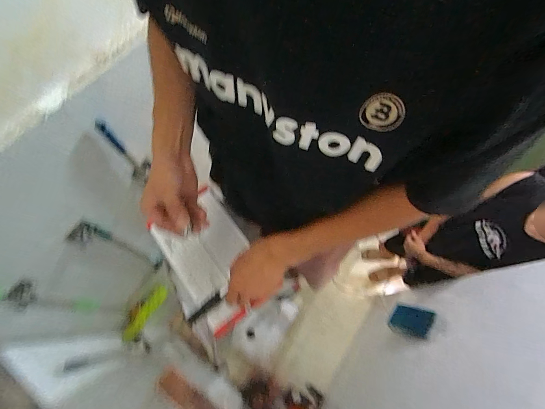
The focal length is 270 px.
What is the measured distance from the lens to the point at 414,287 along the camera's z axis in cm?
131.6

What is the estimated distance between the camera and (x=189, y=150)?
44.9cm

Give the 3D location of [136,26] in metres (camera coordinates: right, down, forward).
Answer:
(-0.325, -0.423, 0.642)

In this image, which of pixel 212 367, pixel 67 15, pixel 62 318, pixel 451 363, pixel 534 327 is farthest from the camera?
pixel 212 367

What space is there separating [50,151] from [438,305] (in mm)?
1383

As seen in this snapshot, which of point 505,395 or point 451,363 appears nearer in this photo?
point 505,395

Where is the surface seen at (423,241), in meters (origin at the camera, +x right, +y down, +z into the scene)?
(0.683, 0.166, 1.212)

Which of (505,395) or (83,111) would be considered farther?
(505,395)

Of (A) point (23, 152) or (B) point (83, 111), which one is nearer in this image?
(A) point (23, 152)

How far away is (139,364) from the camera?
4.887 feet

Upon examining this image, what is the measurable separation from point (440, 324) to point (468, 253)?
0.298 m

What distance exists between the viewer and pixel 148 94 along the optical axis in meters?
0.731

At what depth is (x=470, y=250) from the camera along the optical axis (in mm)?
1062

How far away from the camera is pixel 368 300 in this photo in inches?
73.49

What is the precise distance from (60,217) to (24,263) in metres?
0.139

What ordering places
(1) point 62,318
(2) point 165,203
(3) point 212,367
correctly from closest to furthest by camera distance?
1. (2) point 165,203
2. (1) point 62,318
3. (3) point 212,367

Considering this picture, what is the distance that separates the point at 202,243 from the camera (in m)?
0.567

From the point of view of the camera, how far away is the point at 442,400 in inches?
34.70

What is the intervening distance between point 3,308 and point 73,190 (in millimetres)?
333

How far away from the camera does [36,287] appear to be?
0.742 meters

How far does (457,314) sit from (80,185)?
131.4 cm

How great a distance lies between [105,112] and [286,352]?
1777 millimetres

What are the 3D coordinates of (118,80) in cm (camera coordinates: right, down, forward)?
(-37.5, -30.1, 65.6)
